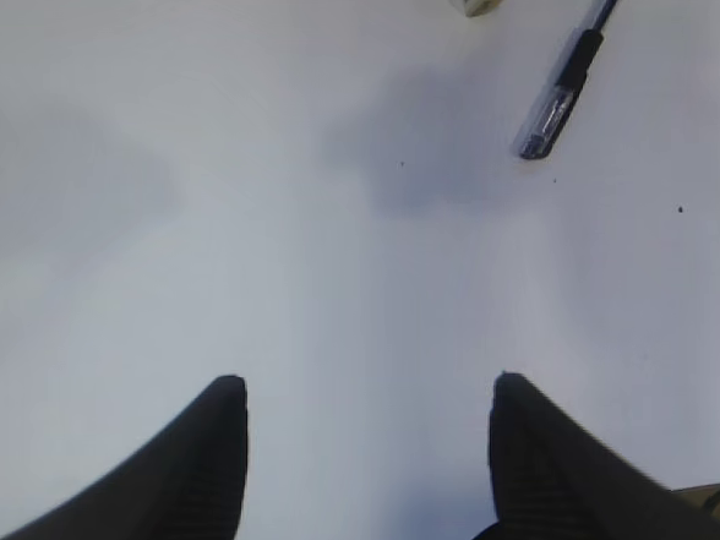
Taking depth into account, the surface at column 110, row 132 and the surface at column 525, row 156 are 193 mm apart.
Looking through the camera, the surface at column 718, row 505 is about 353 mm away.
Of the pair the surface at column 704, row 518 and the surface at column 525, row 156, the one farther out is the surface at column 525, row 156.
